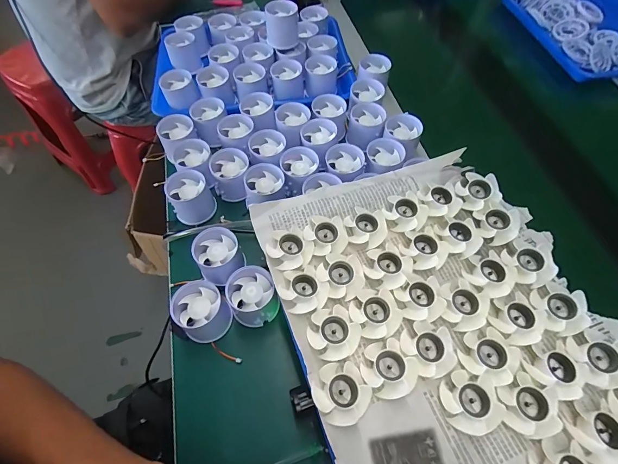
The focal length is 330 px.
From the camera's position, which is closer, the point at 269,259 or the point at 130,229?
the point at 269,259

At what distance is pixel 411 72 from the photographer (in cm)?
156.4

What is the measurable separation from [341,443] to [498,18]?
951mm

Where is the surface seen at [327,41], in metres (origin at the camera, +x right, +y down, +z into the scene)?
(0.031, -0.325, 0.571)

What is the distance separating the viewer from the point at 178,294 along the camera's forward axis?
1.180ft

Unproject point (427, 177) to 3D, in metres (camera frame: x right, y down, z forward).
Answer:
(0.134, -0.061, 0.377)

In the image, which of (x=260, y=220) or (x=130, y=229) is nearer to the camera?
(x=260, y=220)

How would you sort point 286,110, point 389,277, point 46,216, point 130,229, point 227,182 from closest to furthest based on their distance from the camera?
point 389,277
point 227,182
point 286,110
point 130,229
point 46,216

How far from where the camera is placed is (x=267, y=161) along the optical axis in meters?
0.448

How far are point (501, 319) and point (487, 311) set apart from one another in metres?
0.013

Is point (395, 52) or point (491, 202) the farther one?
point (395, 52)

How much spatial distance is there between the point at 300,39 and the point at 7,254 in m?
1.828

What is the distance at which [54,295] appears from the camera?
5.804ft

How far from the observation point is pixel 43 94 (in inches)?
43.31

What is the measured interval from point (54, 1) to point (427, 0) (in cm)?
106.0

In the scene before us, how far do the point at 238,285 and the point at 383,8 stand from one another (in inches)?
43.75

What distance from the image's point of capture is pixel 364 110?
50.2 centimetres

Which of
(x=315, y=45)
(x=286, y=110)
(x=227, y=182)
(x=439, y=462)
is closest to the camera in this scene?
(x=439, y=462)

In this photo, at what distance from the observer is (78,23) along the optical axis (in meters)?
0.747

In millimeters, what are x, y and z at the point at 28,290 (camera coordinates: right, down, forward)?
(-1425, 299, 1702)

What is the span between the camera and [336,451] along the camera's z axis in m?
0.244

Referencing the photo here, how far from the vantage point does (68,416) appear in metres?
0.304

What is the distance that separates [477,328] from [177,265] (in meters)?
0.350
